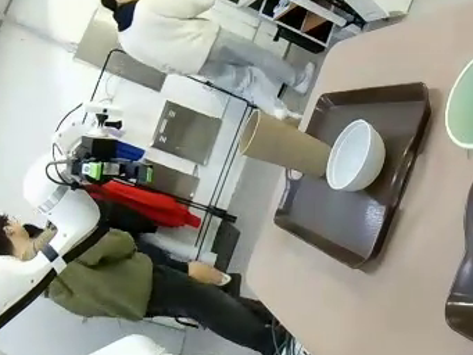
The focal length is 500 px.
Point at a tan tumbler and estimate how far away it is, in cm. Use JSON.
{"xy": [268, 140], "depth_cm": 85.9}
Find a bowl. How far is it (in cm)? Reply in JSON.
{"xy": [355, 164], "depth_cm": 76.0}
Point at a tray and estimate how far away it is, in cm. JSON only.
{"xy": [343, 223], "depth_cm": 81.4}
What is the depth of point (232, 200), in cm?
511.4
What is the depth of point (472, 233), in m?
0.510
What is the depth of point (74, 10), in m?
4.054
